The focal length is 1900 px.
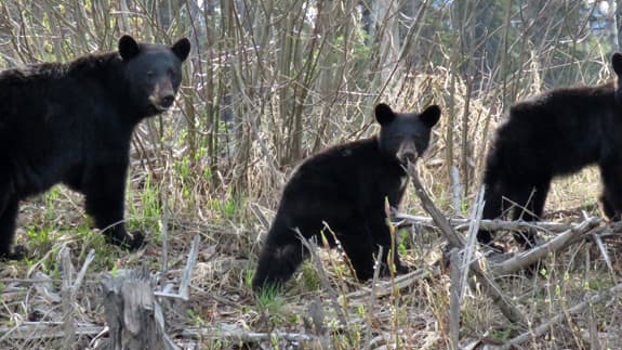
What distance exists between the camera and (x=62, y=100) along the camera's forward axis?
1438 cm

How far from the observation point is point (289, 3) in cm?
1713

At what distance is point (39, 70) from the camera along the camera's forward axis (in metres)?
14.5

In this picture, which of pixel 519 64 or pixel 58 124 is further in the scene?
pixel 519 64

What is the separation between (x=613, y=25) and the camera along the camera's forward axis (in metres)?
42.2

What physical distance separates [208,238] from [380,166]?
2.13 metres

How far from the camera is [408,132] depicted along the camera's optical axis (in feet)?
47.0

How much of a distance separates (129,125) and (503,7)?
59.6 ft

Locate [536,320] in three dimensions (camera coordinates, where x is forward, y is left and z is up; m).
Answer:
(12.60, -1.49, -0.96)

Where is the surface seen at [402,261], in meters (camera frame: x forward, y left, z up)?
(15.00, -0.73, -0.68)

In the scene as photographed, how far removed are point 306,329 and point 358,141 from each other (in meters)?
3.58

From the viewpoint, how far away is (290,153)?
18.0m

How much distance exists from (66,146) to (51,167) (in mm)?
295

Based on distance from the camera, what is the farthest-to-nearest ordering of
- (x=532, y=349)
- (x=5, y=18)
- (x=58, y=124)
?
(x=5, y=18) > (x=58, y=124) > (x=532, y=349)

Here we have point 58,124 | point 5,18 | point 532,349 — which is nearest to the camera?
point 532,349

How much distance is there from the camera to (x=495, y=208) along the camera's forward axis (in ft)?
51.5

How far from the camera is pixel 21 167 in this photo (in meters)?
13.8

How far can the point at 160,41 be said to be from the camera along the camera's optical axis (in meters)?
17.5

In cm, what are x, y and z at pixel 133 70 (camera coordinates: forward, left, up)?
(1481, 138, 81)

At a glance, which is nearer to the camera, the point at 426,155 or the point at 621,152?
the point at 621,152

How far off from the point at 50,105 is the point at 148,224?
7.57 ft

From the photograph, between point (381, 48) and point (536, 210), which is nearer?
point (536, 210)

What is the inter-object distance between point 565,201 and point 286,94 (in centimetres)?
298
